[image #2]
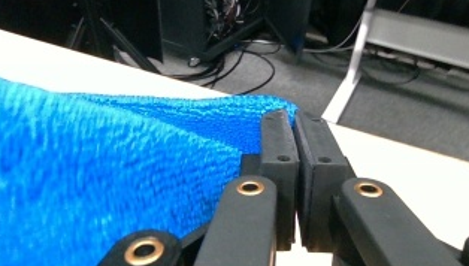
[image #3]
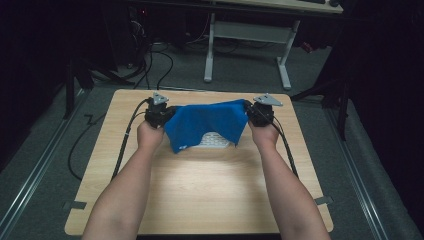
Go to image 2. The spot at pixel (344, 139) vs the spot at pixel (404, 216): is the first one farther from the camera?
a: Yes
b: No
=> a
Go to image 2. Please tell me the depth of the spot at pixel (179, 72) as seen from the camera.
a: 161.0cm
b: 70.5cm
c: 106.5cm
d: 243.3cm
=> a
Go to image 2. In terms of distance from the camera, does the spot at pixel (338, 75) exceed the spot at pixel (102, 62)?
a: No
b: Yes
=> b
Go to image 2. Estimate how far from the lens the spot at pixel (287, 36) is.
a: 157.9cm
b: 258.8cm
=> a
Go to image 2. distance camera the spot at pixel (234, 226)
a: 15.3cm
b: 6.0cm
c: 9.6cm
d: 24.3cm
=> b
